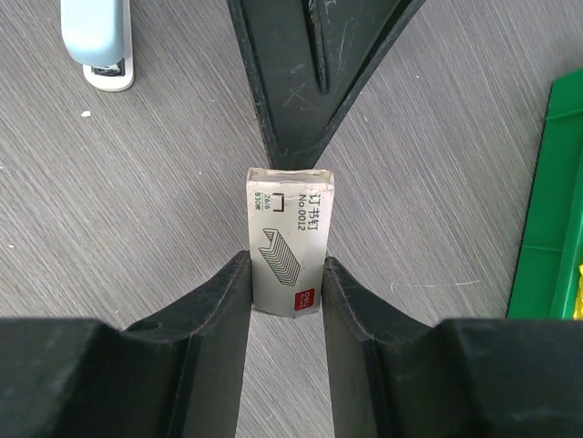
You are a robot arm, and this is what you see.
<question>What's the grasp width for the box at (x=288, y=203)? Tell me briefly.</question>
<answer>About 28 millimeters, judging by the image.</answer>
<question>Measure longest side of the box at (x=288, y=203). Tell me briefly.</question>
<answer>56 millimeters.</answer>
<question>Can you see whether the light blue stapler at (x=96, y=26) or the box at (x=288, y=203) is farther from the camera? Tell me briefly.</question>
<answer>The light blue stapler, by depth.</answer>
